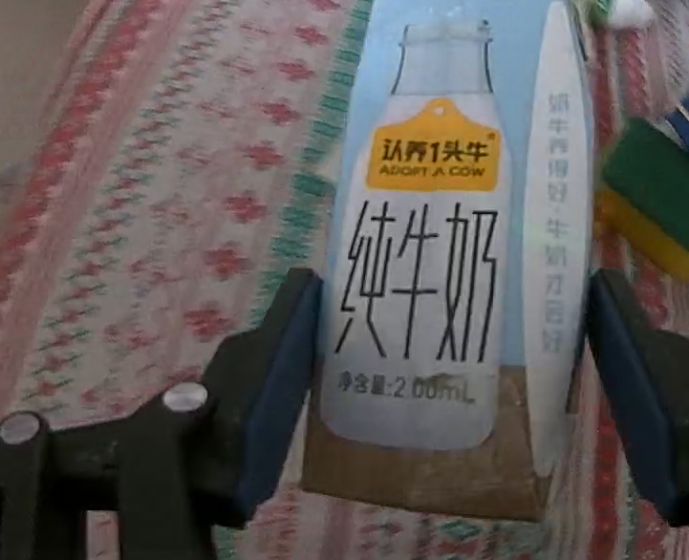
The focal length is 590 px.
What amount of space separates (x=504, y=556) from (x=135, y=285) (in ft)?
0.618

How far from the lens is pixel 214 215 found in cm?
25.7

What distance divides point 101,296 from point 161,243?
0.118 ft

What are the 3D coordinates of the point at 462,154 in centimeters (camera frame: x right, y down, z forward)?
(2.3, -2.5, 11.3)

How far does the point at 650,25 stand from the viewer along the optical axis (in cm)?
36.7

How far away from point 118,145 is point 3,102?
458 mm

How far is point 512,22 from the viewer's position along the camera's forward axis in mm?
114

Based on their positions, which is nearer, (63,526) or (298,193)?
(63,526)

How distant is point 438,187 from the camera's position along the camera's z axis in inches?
4.48

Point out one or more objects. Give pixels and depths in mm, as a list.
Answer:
- upright pale-blue milk carton (450, 242): 112 mm

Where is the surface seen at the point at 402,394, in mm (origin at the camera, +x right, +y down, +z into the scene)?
(10, 22, 110)

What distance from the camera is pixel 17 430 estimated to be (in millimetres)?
82

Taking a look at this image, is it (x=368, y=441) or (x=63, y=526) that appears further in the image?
(x=368, y=441)

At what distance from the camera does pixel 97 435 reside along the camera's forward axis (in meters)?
0.088

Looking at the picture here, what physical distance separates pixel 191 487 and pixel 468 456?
49 mm

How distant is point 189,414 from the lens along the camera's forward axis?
0.283ft

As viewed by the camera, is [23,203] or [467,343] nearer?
[467,343]

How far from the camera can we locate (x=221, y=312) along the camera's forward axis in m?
0.243
